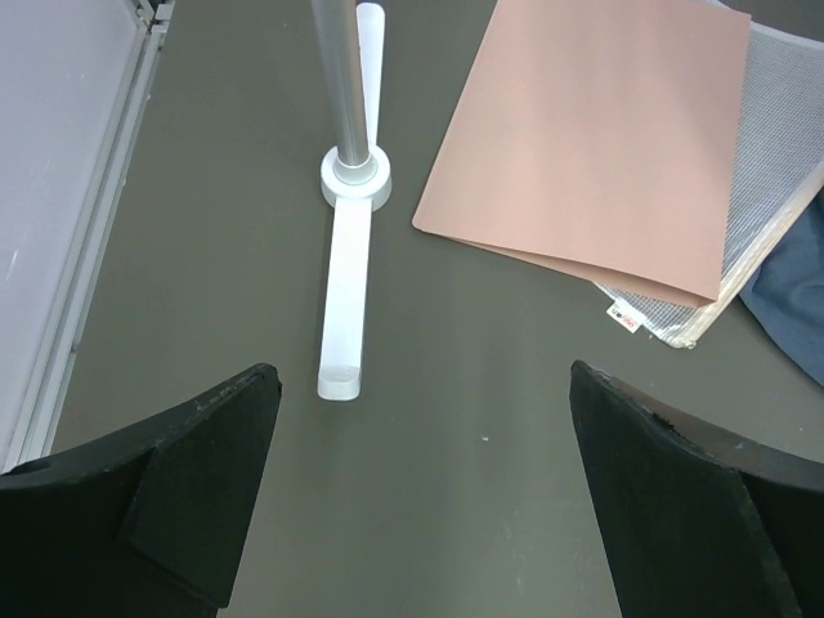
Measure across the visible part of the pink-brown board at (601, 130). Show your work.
True span ~ 23.8 cm
Opposite edges: (462, 94), (732, 164)
Apparent span = sqrt((732 - 462)**2 + (164 - 94)**2) = 279 px
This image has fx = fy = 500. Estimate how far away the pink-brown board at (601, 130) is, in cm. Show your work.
Depth = focal length * true span / apparent span = 500 * 23.8 / 279 = 42.7 cm
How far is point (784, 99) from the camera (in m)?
0.443
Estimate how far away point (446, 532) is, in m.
0.340
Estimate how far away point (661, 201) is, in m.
0.399
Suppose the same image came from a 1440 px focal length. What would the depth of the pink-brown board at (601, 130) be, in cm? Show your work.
Depth = focal length * true span / apparent span = 1440 * 23.8 / 279 = 122.8 cm
